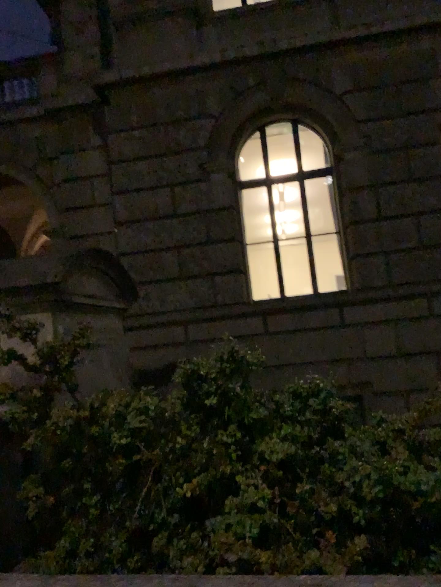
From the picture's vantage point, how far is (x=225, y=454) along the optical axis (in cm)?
155

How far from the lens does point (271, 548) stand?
1.31 meters

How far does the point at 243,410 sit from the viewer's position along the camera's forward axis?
1625 mm

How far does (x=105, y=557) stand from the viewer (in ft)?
5.83

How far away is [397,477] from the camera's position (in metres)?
1.29

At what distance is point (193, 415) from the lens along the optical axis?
1.67 meters

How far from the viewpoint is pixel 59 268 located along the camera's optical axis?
3797 mm

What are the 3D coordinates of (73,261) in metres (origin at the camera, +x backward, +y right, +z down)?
(-4.07, -1.21, -0.21)

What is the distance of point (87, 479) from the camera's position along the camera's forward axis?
6.97ft

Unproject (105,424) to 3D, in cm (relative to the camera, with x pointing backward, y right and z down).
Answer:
(-150, -35, 42)

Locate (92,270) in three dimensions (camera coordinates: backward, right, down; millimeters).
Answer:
(-4328, -1124, -146)

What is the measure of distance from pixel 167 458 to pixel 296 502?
415 millimetres

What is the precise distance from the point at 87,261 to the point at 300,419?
2965 mm

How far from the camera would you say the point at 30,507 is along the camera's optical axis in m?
2.44
